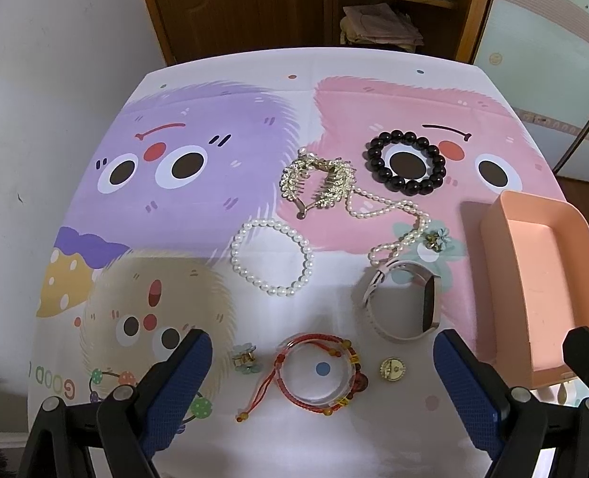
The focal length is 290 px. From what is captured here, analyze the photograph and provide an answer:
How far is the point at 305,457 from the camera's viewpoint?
165 mm

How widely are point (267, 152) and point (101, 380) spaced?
286 mm

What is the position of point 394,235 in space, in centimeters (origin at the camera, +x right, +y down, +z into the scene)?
(8.8, -0.4, 24.8)

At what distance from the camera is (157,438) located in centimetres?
6.2

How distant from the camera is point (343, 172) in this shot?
269 millimetres

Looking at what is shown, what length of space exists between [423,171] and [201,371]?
0.281 meters

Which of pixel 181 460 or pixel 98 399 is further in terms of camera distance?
pixel 98 399

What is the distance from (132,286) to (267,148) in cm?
20.1

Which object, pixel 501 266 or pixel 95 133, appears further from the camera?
pixel 95 133

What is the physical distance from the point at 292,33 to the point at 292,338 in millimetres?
1469

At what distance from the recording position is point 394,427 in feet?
0.559

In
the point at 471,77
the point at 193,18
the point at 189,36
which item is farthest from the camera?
the point at 189,36

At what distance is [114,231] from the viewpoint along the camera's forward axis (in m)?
0.278

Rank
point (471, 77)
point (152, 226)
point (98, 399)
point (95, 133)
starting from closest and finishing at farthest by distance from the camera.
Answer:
point (98, 399) < point (152, 226) < point (471, 77) < point (95, 133)

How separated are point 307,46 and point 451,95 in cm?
118.9

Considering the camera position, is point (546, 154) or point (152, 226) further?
point (546, 154)

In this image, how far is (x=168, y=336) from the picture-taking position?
219 millimetres

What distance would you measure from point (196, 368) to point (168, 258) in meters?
0.184

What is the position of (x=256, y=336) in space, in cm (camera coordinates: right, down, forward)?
(-3.0, 7.4, 21.5)

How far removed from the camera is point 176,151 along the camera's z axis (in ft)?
1.072

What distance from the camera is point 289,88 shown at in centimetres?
37.4

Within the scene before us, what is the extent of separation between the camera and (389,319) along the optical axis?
21.2cm

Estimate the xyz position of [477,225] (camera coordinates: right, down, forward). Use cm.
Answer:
(17.8, -1.5, 24.6)
